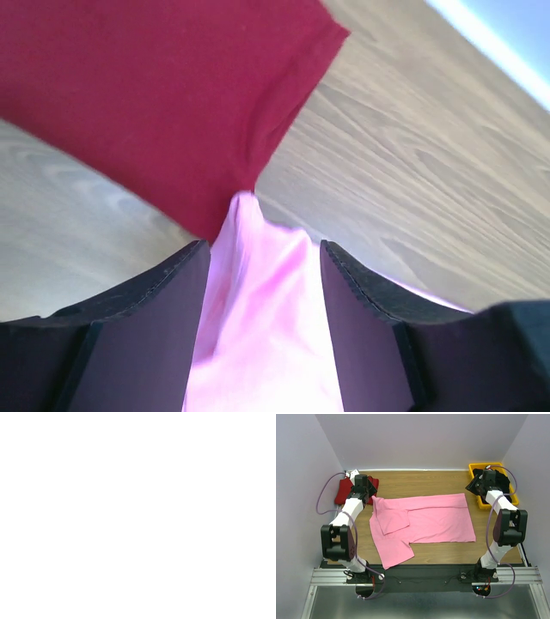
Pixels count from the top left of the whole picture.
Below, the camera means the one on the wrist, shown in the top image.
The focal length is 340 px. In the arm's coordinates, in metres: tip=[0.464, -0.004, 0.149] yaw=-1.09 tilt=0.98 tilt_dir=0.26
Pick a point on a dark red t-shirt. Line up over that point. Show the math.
Dark red t-shirt: pixel (156, 95)
Where the gripper would land: (222, 240)
Offset right in the picture ≈ -0.050 m
Offset up in the picture ≈ 0.109 m
Picture right, in the arm's axes = (cos(yaw), sin(yaw)) = (cos(-1.09), sin(-1.09)) = (0.462, -0.887)
Picture up, in the arm's axes = (-sin(yaw), cos(yaw)) = (0.887, 0.462)
Move = offset right · picture right + offset up · picture up = -0.050 · (0.462, -0.887) + 0.109 · (0.887, 0.462) = (0.074, 0.095) m
New position = tip + move = (0.464, -0.004) + (0.074, 0.095) = (0.538, 0.091) m
Distance to move = √(0.074² + 0.095²) = 0.120 m
Already lined up (within 0.02 m)? 0.120 ≥ 0.02, so no
